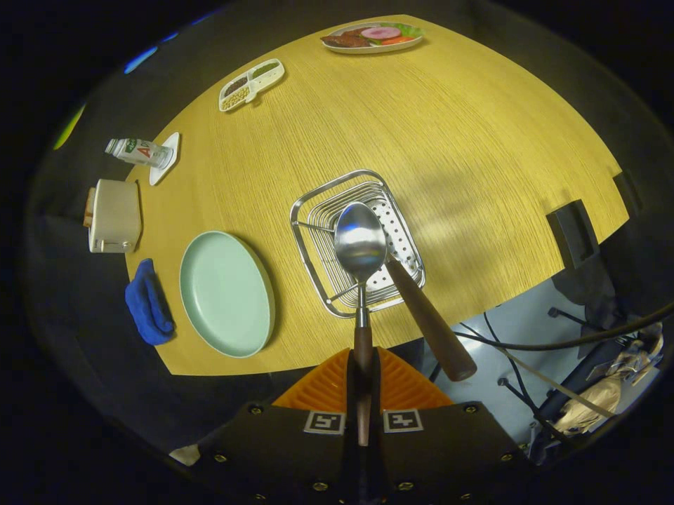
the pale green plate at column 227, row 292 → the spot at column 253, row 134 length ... 28.6 centimeters
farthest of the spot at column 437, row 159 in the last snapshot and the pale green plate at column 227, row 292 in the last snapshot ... the pale green plate at column 227, row 292 in the last snapshot
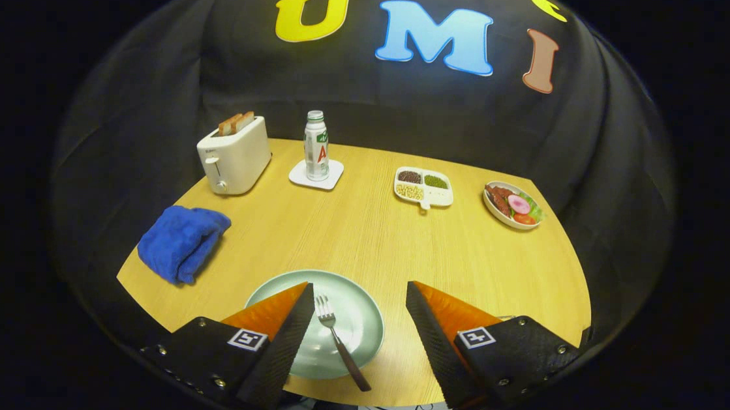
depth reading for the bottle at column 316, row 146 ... 43.6 centimeters
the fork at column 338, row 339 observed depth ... 23.0 centimeters
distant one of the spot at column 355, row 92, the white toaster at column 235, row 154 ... the spot at column 355, row 92
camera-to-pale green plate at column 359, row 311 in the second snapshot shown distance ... 26.5 centimeters
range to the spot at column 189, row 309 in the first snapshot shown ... 31.3 centimeters
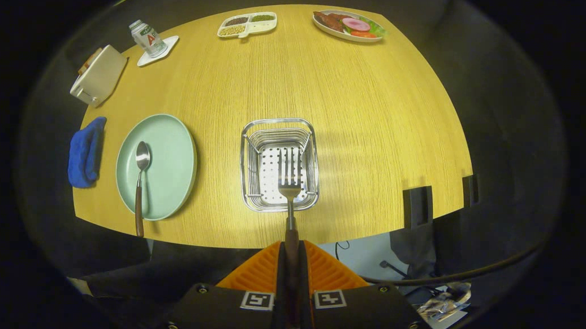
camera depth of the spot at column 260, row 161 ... 27.6 centimeters
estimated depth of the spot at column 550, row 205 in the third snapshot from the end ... 16.8 centimeters
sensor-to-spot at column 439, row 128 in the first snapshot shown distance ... 21.3 centimeters
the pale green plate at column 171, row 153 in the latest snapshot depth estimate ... 27.4 centimeters
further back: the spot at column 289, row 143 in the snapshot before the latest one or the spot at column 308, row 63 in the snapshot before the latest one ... the spot at column 289, row 143 in the snapshot before the latest one
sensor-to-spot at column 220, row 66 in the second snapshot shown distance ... 45.6 centimeters
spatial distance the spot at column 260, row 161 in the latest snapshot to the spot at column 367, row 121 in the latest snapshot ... 20.0 centimeters
